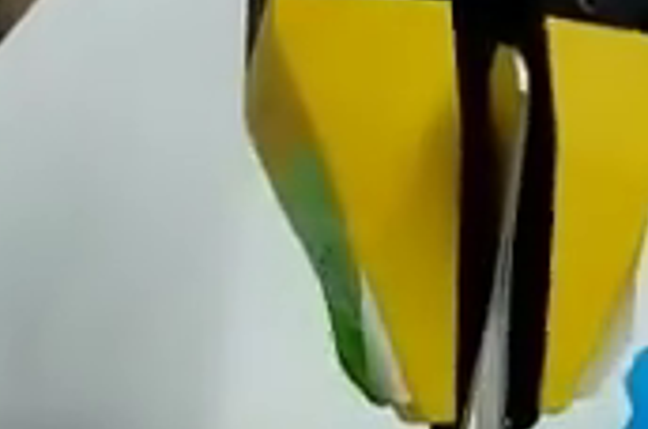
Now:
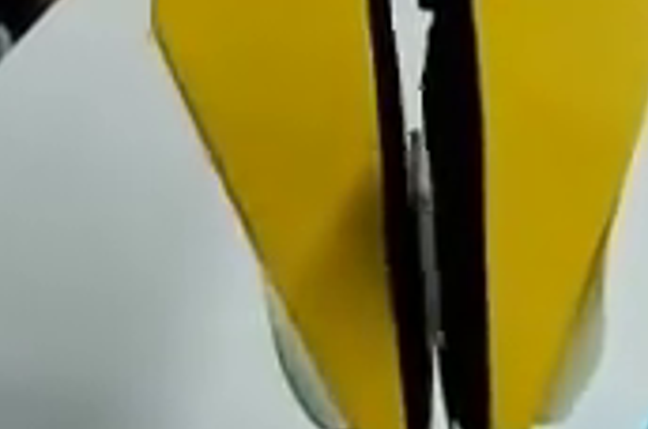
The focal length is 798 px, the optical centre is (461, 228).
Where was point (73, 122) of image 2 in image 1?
[55, 127]
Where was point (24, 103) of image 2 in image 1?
[5, 110]
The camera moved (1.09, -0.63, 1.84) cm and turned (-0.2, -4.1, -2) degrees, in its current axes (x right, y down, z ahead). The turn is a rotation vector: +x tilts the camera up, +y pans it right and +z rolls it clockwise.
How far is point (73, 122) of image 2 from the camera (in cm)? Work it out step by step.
Match in image 1: (55, 127)
Lens distortion: too large to triangulate
Depth by eye ≈ 29.9 cm
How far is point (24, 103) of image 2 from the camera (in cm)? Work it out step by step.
Match in image 1: (5, 110)
Lens distortion: too large to triangulate
Depth by eye ≈ 30.2 cm
